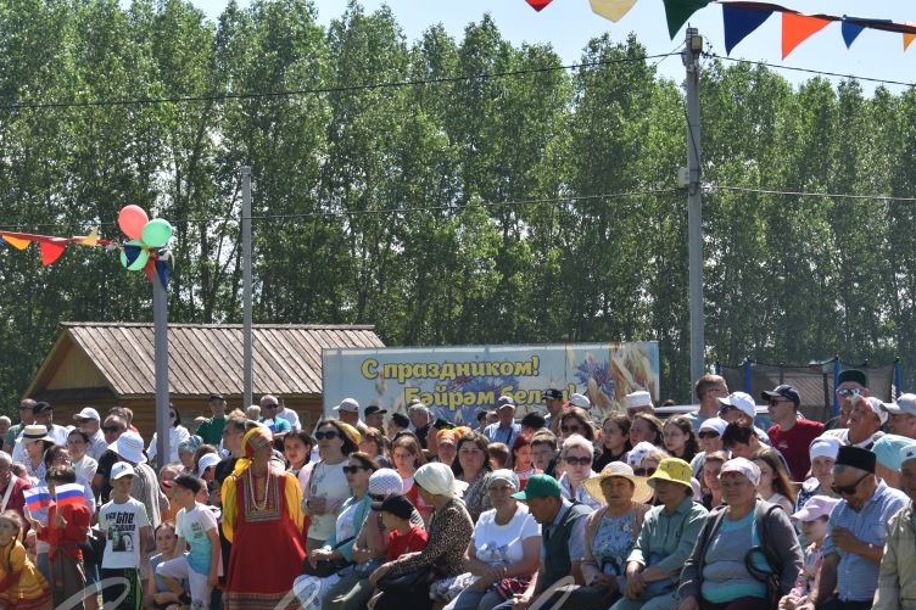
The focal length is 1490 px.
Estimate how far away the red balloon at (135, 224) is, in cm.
1593.0
